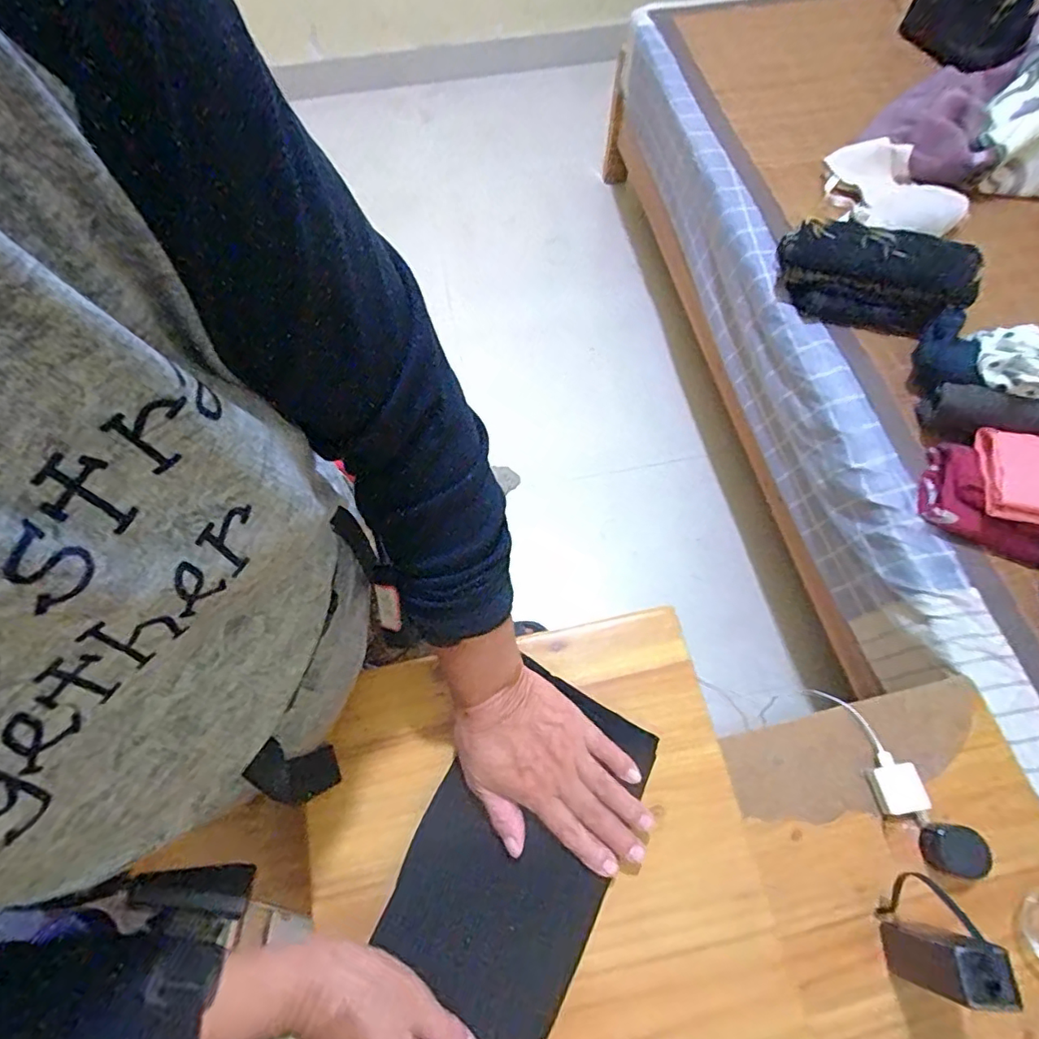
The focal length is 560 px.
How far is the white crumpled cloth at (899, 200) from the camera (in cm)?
113.7
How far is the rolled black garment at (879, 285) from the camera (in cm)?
100.9
